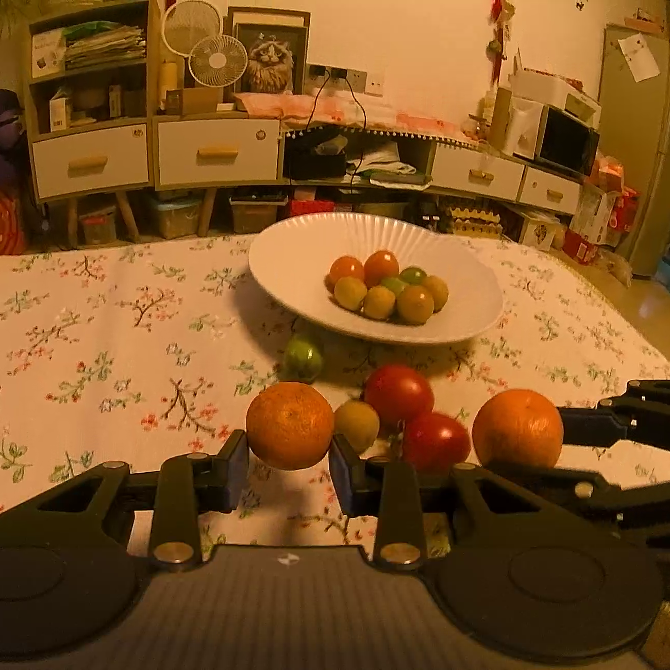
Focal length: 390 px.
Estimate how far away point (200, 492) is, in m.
0.10
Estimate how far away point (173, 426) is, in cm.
20.9
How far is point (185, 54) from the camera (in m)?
0.92
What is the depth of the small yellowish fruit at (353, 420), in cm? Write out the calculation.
True size ≈ 2.7 cm
Endpoints: (338, 407), (375, 440)
Apparent size = √((375 − 338)² + (440 − 407)²) = 50 px
Distance from the camera = focal length × true size ÷ apparent size = 390 × 2.7 ÷ 50 = 21.1 cm
